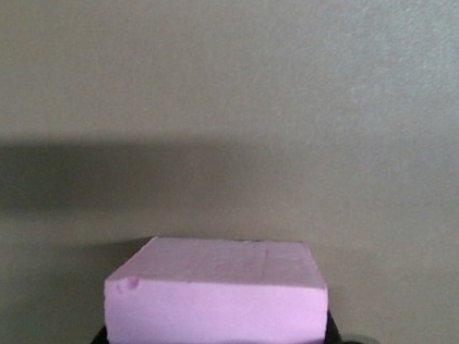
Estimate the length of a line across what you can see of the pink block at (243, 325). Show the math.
Actual span ~ 6.0 cm
Edge pixels: (106, 325), (325, 325)
Span in the image = 325 - 106 = 219 px
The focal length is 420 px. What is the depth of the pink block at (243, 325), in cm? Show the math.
Depth = focal length * actual span / span in the image = 420 * 6.0 / 219 = 11.5 cm
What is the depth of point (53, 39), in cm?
16.4
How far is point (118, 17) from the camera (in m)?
0.162
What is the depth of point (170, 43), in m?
0.163
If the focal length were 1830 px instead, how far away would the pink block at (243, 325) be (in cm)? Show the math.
Depth = focal length * actual span / span in the image = 1830 * 6.0 / 219 = 50.1 cm
